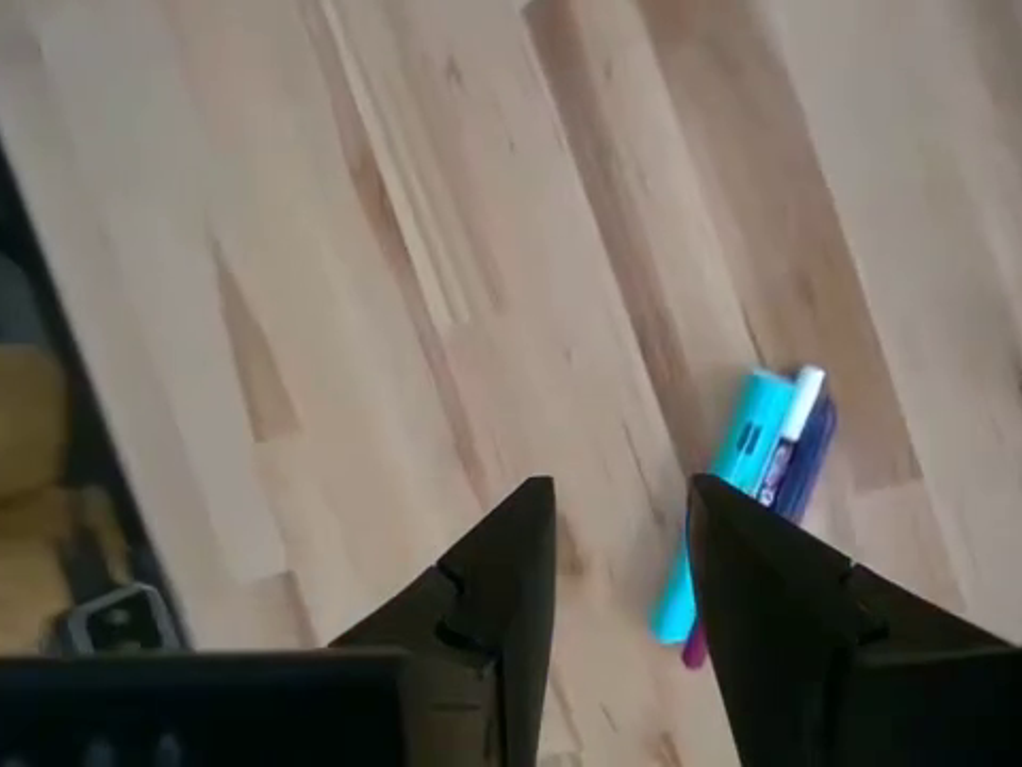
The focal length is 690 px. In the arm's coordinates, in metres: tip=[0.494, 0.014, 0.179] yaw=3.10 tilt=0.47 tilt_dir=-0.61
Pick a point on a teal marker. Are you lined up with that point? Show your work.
Teal marker: pixel (769, 393)
Spot straight below the gripper: (764, 389)
Gap right in the picture ≈ 0.002 m
Gap up in the picture ≈ -0.001 m
Picture right, in the arm's axes = (cos(yaw), sin(yaw)) = (cos(3.10), sin(3.10)) = (-0.999, 0.042)
Picture up, in the arm's axes = (-sin(yaw), cos(yaw)) = (-0.042, -0.999)
Move = gap right · picture right + gap up · picture up = 0.002 · (-0.999, 0.042) + (-0.001) · (-0.042, -0.999) = (-0.002, 0.001) m
Target = tip + move = (0.494, 0.014) + (-0.002, 0.001) = (0.492, 0.015) m
Distance to move = √((-0.002)² + 0.001²) = 0.002 m
Lined up (within 0.02 m)? 0.002 < 0.02, so yes
